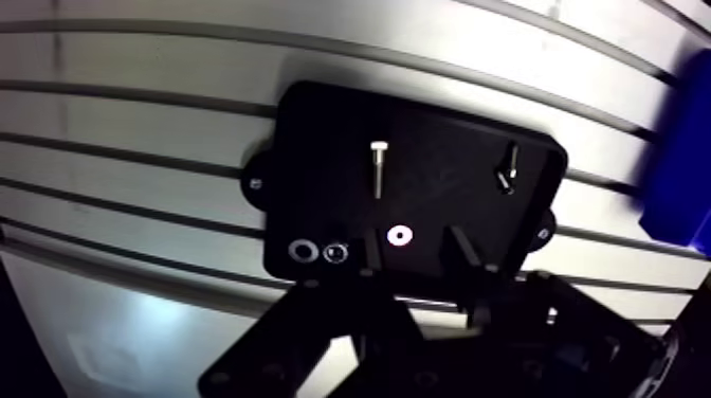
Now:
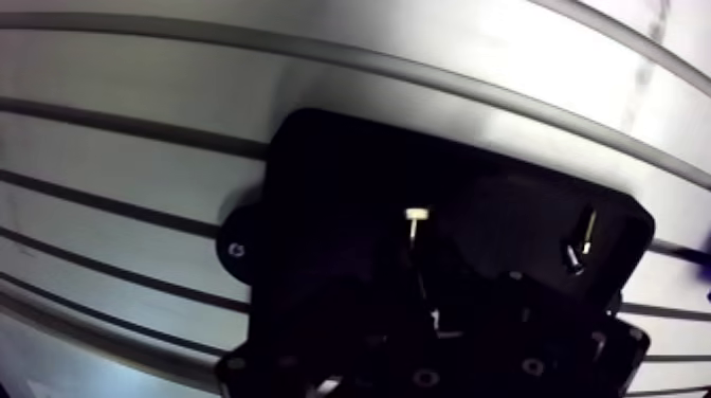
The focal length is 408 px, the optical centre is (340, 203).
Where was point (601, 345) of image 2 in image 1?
on the gripper
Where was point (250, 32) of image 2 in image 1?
[262, 30]
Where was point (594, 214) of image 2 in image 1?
[516, 147]
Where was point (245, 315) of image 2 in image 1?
[261, 241]
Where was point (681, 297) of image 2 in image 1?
[617, 225]
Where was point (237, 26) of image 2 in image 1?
[253, 26]
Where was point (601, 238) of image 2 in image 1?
[525, 166]
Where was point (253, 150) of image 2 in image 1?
[265, 112]
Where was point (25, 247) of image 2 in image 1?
[75, 204]
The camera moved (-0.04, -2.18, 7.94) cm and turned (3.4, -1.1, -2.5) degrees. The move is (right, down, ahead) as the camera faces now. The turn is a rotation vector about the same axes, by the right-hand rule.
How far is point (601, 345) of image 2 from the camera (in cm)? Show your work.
Match in image 1: it moves with the camera, so can't triangulate
Estimated depth ≈ 9.5 cm
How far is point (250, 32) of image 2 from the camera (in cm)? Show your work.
Match in image 1: (262, 30)
Lens distortion: too large to triangulate
Estimated depth ≈ 16.0 cm
